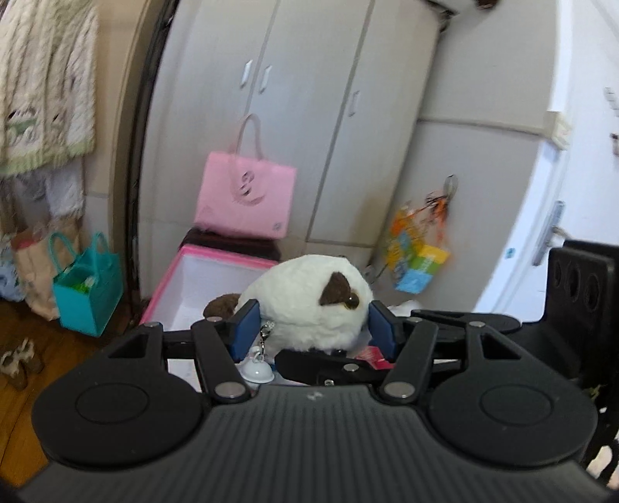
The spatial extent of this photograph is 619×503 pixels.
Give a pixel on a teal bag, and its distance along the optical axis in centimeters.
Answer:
(87, 286), 78.6 centimeters

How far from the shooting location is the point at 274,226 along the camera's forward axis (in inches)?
39.13

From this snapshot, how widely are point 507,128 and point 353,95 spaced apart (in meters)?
0.60

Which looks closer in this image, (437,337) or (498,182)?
(437,337)

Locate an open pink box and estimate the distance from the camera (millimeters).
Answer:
[201,282], 415 millimeters

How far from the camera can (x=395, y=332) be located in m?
0.11

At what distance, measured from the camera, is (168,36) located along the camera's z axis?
732mm

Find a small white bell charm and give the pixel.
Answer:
[255,367]

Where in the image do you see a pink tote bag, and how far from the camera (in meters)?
(245, 197), 0.961 meters

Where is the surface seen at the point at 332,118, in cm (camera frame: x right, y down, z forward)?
(7.6, -46.5, 105.4)

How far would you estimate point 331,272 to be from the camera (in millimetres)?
151

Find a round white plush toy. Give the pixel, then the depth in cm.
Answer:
(309, 298), 14.0 cm

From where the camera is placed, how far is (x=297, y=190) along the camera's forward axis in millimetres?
1142

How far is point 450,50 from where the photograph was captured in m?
0.98

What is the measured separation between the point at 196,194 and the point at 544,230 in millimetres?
1208

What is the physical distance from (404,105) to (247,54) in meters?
0.68

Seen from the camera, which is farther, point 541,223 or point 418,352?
point 541,223

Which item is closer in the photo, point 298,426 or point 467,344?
point 298,426

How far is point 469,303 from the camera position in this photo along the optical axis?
78.2cm

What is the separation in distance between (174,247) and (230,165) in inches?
16.45

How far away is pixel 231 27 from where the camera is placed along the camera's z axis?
79.0cm

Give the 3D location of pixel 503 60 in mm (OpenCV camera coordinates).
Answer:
(658, -617, 688)
